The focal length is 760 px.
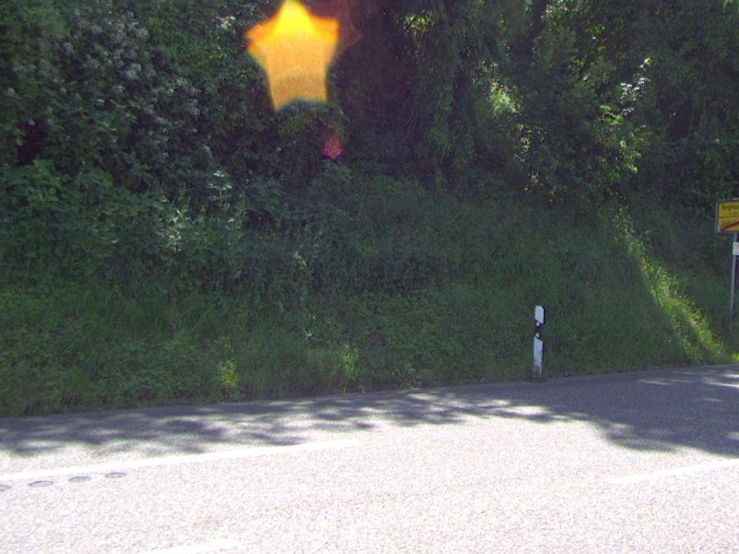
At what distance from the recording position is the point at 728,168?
19.8 m

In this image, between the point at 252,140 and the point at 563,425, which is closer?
the point at 563,425

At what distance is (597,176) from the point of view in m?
16.2

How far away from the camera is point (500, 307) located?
13.2 meters

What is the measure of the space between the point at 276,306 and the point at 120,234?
251 centimetres

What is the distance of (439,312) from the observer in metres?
12.7

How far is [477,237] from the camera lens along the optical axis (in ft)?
47.7

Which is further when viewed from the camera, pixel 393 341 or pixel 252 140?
pixel 252 140

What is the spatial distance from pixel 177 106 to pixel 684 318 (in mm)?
10450

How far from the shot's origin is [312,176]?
15.3 metres

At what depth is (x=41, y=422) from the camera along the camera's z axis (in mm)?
7988

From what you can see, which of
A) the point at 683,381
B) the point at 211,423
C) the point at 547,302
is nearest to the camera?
the point at 211,423

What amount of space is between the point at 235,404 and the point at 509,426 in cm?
328

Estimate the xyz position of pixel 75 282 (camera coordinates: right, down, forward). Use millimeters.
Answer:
(-3978, 67, 10126)

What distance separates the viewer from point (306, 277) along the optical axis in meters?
11.7

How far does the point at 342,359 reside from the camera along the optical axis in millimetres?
10887

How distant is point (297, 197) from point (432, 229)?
2.67 metres

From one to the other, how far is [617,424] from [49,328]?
6.86 meters

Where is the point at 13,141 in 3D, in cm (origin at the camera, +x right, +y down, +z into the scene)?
(-504, -183, 1057)

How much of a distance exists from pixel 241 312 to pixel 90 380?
8.45 feet

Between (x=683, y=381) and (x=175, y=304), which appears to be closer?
(x=175, y=304)

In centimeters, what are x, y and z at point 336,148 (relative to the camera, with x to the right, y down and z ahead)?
(-63, -233, 1437)

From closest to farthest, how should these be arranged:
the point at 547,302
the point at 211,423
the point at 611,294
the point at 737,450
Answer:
the point at 737,450 < the point at 211,423 < the point at 547,302 < the point at 611,294
